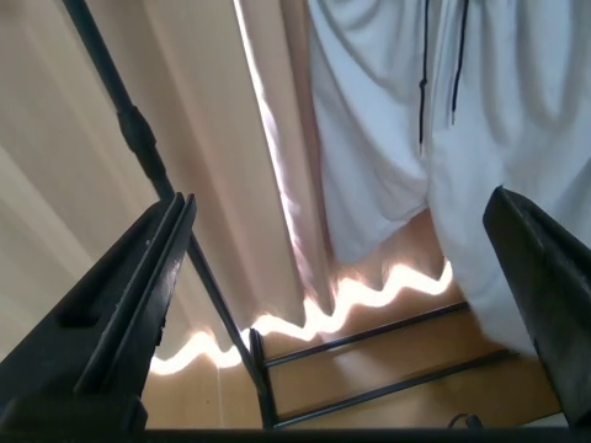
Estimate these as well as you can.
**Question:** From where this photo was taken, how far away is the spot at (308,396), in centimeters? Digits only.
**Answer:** 97.3

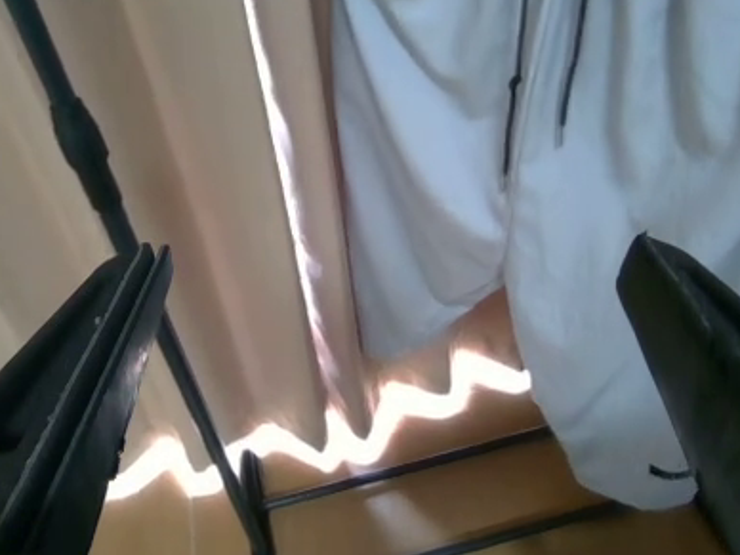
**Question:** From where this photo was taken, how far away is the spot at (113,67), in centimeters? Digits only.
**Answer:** 59.5

